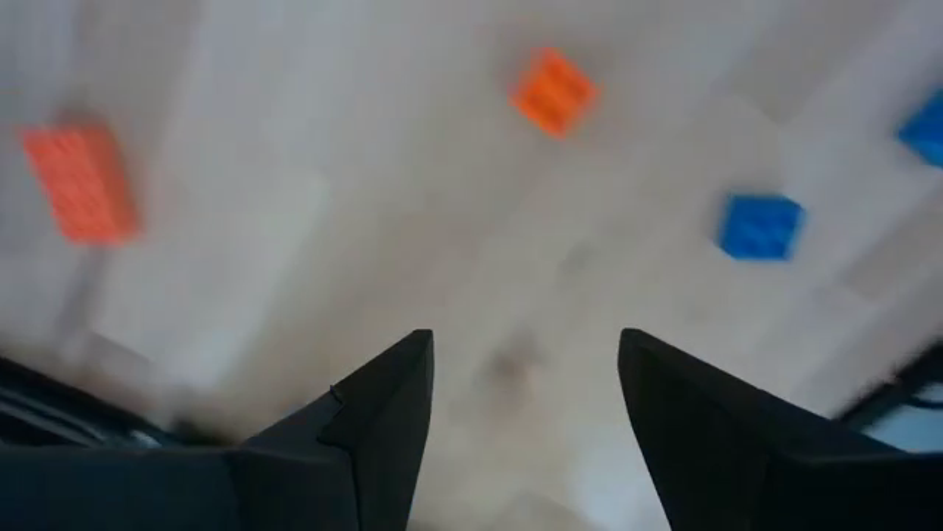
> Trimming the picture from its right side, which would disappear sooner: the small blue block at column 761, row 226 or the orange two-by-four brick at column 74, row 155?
the small blue block
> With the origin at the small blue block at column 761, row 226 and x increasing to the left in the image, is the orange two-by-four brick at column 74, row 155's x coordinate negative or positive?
positive
